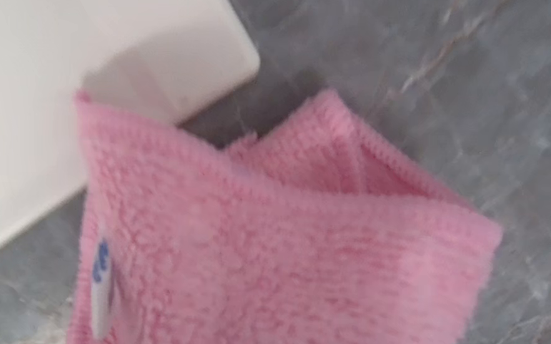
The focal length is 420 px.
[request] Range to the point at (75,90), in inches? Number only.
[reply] 4.0
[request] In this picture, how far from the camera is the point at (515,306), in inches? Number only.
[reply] 5.4
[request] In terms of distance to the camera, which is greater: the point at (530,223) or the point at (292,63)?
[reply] point at (530,223)
